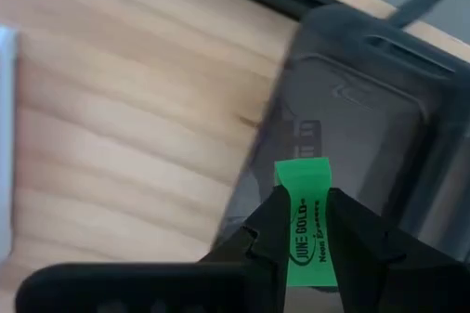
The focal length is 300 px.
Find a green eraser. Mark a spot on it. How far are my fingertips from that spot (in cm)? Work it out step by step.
Where the fingertips would meet: at (310, 199), depth ≈ 10.9 cm
Green eraser: at (306, 222), depth ≈ 10.3 cm
Forward = object depth − fingertip depth = 10.3 − 10.9 = -0.6 cm
Right of the fingertips ≈ -0.2 cm
Down from the fingertips ≈ 0.7 cm
Straight-line distance = √(forward² + right² + down²) = √((-0.6)² + (-0.2)² + 0.7²) = 0.9 cm
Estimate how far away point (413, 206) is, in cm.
23.0
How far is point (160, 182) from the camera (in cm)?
23.3
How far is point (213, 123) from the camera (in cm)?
23.1
